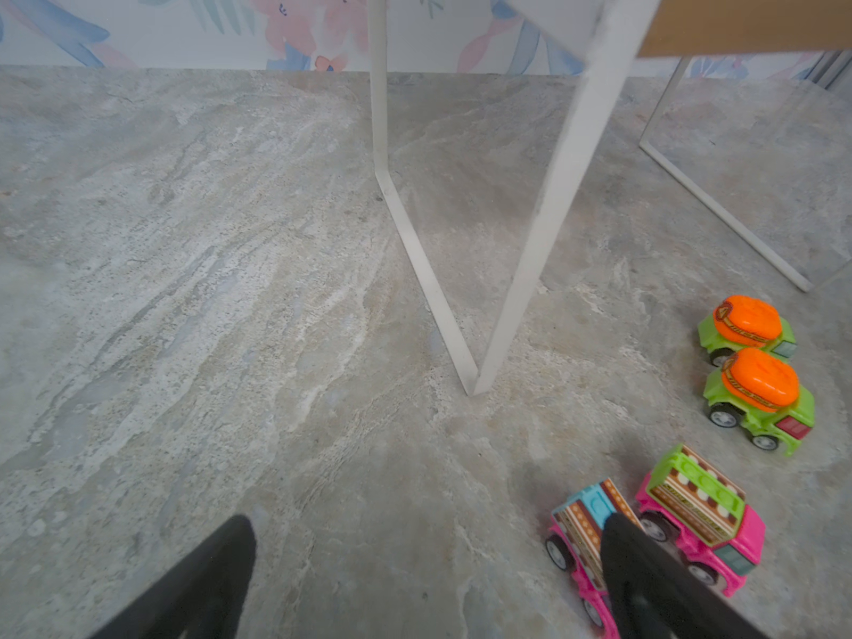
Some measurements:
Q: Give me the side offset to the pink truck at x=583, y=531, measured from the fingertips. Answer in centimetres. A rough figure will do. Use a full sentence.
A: To line the gripper up with the pink truck at x=583, y=531, it needs to move 6 cm right.
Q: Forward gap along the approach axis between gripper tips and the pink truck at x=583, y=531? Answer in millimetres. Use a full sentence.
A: The remaining forward travel before the fingers are even with the pink truck at x=583, y=531 is 28 mm.
